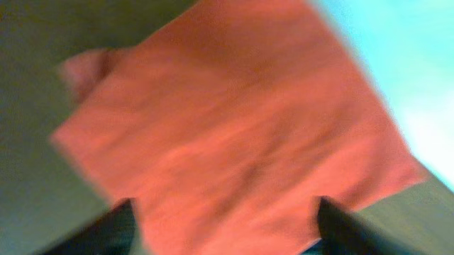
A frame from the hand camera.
* **the red cloth at pixel (229, 125) from gripper fingertips:** 0.08 meters.
